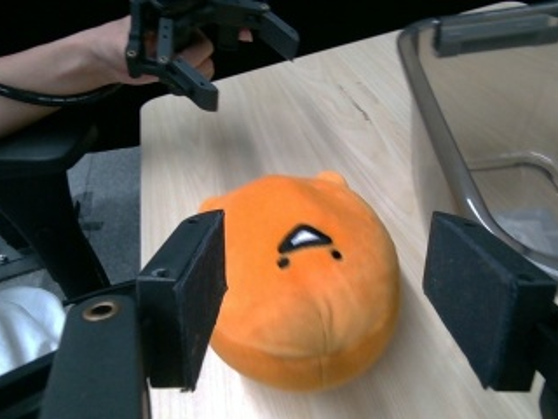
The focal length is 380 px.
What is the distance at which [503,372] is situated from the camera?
0.235ft

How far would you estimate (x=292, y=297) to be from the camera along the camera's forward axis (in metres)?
0.176

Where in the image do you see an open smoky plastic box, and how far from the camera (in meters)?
(550, 147), 0.341 meters

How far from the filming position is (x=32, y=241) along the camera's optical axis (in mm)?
518

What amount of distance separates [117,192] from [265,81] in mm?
1173

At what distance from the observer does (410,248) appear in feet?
0.982

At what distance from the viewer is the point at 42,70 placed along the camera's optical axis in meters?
0.388

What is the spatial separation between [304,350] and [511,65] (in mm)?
280

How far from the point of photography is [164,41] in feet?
0.962

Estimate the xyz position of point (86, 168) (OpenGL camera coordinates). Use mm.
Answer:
(-844, 180, -1676)

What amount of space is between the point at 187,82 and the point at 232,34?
8.3 centimetres

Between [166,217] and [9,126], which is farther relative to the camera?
[9,126]

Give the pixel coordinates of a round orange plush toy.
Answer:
[304,269]

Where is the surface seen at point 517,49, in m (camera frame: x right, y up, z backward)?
(0.187, 0.125, -0.290)

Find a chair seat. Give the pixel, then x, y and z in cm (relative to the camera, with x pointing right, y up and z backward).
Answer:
(14, 166), at (-27.2, 4.4, -39.4)

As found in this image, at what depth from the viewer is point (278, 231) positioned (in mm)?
196

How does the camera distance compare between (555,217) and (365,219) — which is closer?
(365,219)

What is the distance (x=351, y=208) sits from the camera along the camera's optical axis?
223mm

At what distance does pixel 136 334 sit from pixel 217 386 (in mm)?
215

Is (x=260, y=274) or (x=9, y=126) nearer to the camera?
(x=260, y=274)
